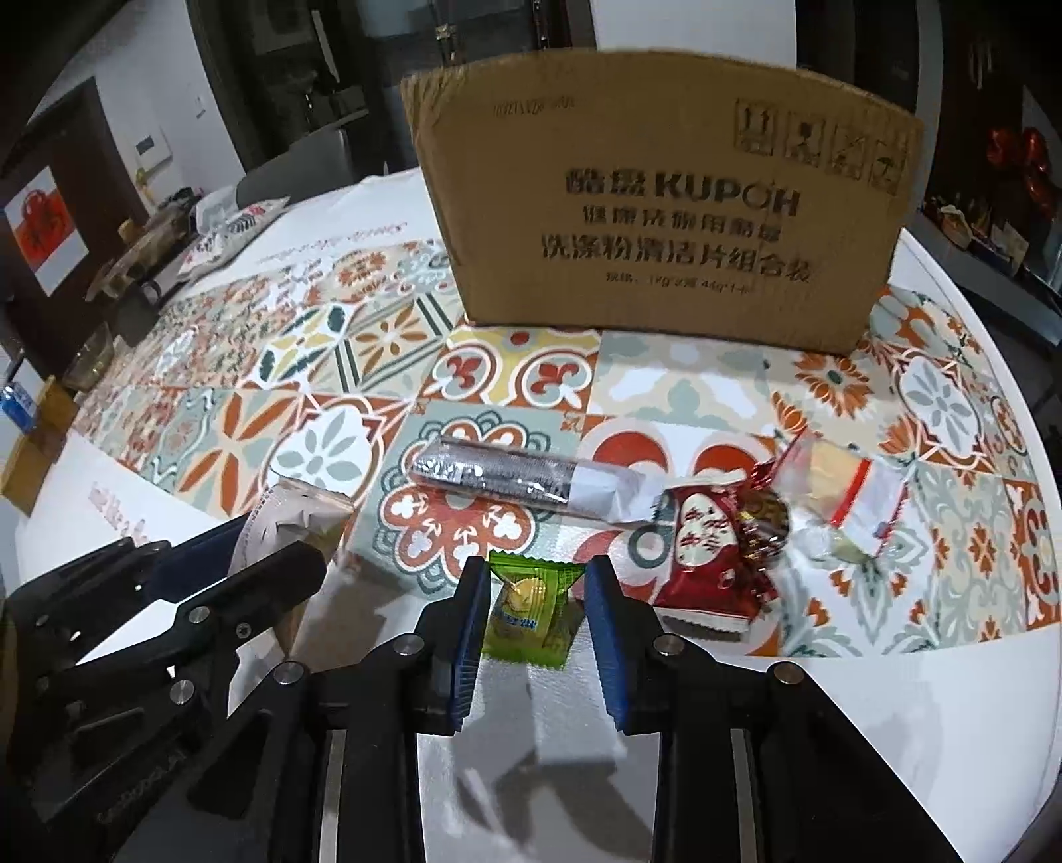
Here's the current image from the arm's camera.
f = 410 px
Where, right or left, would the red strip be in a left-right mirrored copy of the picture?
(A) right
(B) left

(B) left

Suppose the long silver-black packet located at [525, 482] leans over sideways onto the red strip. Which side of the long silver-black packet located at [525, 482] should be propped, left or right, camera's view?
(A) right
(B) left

(A) right

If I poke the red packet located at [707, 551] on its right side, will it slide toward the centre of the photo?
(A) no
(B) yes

(B) yes

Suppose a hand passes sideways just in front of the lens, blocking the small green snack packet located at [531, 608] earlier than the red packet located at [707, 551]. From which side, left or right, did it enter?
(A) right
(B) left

(B) left

